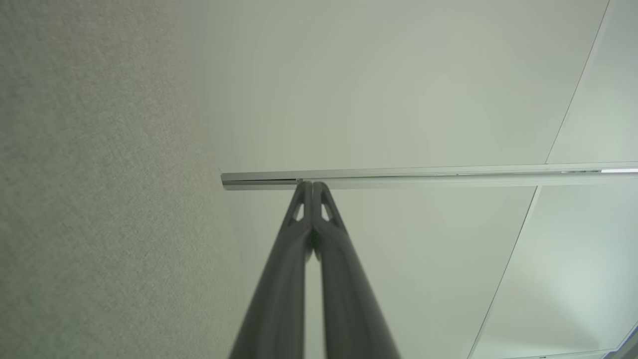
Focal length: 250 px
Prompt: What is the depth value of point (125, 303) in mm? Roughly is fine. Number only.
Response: 186

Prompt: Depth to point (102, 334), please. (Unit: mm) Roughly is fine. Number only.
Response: 164

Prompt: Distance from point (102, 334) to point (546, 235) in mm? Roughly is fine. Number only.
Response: 1217

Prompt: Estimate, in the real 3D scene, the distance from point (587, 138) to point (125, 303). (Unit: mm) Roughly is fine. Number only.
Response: 1108

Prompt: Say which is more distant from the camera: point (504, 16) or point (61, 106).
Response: point (504, 16)

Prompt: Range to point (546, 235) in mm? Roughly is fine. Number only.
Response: 866

